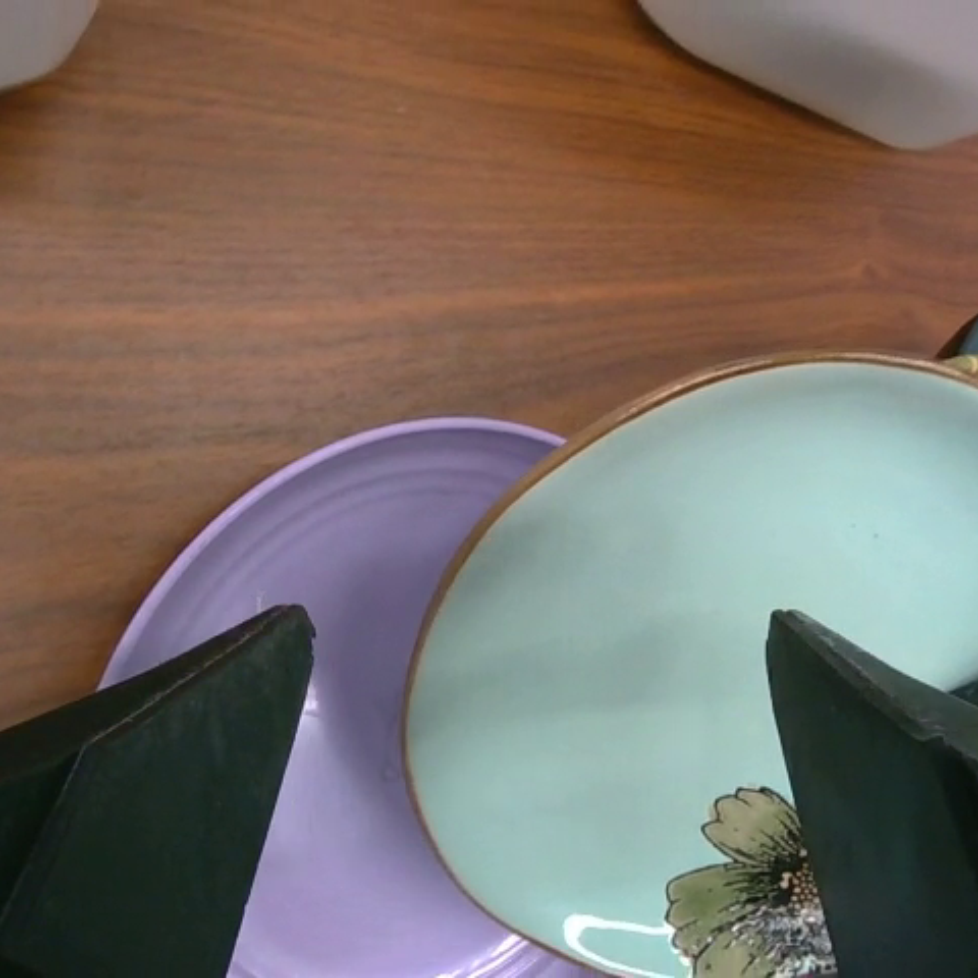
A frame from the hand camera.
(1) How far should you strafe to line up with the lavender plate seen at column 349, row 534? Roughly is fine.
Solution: 58 mm left
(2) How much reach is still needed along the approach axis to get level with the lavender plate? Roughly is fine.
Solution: roughly 63 mm
